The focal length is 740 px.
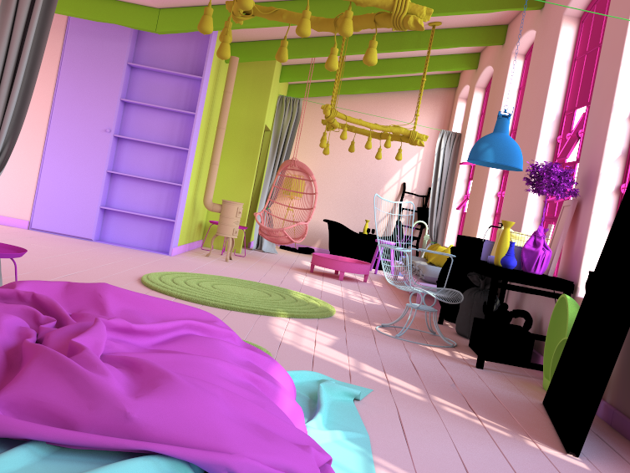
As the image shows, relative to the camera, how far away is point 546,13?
8446 millimetres

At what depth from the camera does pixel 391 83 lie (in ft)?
48.4

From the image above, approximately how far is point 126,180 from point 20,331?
731 cm

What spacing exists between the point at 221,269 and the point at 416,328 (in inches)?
116

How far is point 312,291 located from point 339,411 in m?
4.88

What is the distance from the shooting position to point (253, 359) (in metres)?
3.47

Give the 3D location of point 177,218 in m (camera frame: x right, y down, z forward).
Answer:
(-1.77, -0.24, 9.67)

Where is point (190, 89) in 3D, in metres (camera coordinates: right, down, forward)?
(-1.64, -1.94, 9.82)

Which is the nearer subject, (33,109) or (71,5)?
(71,5)

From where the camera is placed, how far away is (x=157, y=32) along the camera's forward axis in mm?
8785

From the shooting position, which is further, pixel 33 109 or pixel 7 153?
pixel 33 109

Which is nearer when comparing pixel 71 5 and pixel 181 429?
pixel 181 429

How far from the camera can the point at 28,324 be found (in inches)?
119

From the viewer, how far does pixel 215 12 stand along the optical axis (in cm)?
874

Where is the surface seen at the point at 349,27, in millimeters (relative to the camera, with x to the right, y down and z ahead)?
(229, -1379, 4837)

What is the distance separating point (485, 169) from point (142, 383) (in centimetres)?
862

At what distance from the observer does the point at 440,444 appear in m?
3.67

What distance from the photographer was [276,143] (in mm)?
13099

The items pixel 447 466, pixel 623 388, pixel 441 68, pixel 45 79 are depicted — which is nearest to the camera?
pixel 447 466

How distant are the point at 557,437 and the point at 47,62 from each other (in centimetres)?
800

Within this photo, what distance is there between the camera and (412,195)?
49.2 feet

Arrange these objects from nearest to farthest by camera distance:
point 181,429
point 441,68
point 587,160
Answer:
point 181,429, point 587,160, point 441,68

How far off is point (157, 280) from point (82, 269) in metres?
0.78
